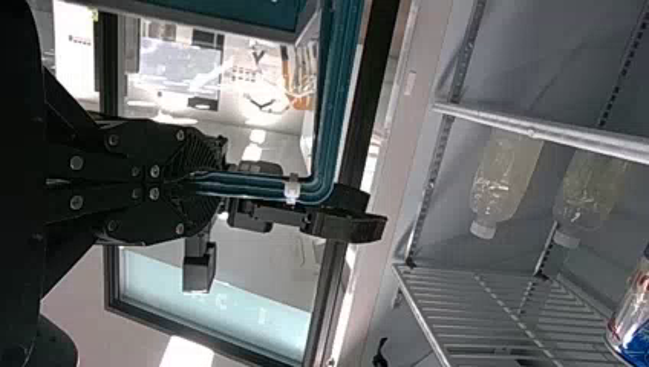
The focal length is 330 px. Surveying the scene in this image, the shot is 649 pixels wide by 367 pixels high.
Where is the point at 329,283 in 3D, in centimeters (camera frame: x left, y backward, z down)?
(-1.0, -65.1, 20.0)

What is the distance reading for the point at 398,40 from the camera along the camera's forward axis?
0.53 metres

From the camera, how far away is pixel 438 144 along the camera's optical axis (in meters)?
0.54

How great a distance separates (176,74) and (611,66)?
2.587 feet

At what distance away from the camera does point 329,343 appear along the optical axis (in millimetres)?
697

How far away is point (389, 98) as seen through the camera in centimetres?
55.6

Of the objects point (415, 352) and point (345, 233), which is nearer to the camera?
point (345, 233)

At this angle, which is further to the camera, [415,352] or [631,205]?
[415,352]

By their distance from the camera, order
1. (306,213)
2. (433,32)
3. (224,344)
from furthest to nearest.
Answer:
(224,344) > (433,32) > (306,213)

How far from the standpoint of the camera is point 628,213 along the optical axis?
543 mm

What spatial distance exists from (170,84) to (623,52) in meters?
0.82

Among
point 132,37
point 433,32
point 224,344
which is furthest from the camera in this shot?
point 224,344

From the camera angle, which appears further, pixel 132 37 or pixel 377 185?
pixel 132 37

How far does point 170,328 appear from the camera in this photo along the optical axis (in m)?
0.84

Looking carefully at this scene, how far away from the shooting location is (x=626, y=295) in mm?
223

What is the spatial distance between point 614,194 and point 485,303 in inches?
12.33

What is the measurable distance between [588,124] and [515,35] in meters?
0.21

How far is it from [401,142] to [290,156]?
24.8 centimetres

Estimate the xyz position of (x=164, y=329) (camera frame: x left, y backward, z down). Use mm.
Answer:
(408, -839, 377)

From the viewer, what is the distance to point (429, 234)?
59.6 centimetres

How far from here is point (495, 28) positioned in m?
0.51

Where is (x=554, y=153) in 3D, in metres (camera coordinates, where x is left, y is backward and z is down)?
(-0.402, -0.576, -0.050)

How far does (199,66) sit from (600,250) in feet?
2.71
